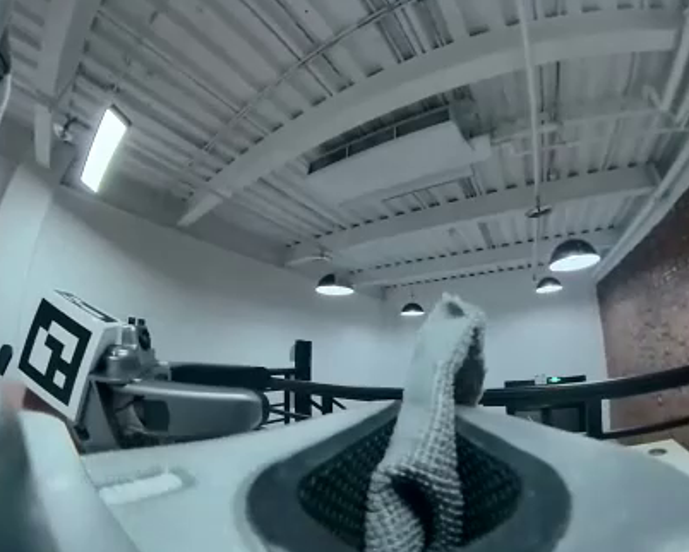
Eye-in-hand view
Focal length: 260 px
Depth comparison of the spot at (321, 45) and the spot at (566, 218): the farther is the spot at (566, 218).
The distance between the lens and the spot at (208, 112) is 2.04 m.
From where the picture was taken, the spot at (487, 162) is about 2.25 m away.
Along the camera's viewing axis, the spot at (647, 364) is 1.97 m out.
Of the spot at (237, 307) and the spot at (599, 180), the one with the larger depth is the spot at (237, 307).
